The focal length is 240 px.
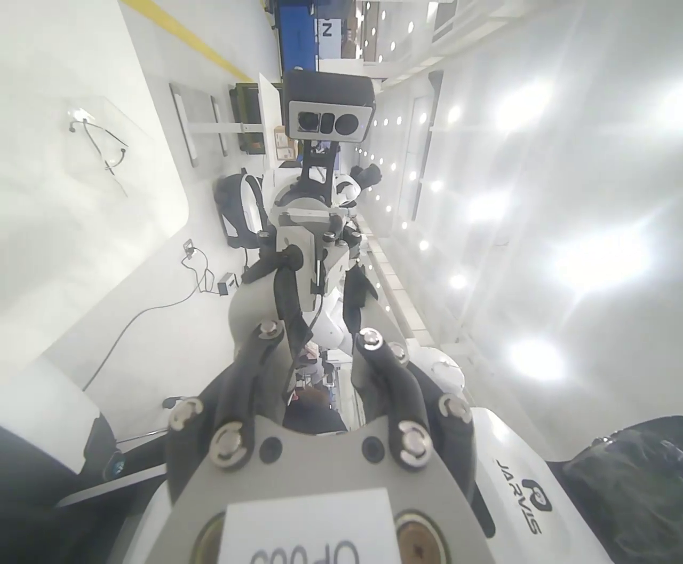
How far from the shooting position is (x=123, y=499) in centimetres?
50.2

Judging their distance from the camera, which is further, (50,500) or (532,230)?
(532,230)

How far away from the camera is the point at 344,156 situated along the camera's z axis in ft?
22.380

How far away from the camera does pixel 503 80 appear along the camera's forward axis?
4421mm

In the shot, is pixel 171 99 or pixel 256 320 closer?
pixel 256 320

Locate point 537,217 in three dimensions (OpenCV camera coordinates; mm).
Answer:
(3594, -1084, 4101)

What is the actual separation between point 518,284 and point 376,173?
12.740 feet

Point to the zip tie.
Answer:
[315, 288]

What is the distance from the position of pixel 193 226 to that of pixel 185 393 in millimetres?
1212

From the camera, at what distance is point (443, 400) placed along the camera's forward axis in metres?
0.073

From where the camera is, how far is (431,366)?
518 mm

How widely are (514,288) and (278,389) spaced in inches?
222.31

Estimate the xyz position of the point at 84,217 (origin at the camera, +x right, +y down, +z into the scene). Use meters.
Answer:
(-0.302, -0.077, 0.295)

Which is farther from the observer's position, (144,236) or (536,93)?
(536,93)

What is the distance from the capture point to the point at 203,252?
197.2 centimetres

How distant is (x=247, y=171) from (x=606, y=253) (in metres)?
5.049

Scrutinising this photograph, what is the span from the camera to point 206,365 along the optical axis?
194.5cm

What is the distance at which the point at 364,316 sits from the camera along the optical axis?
0.106m
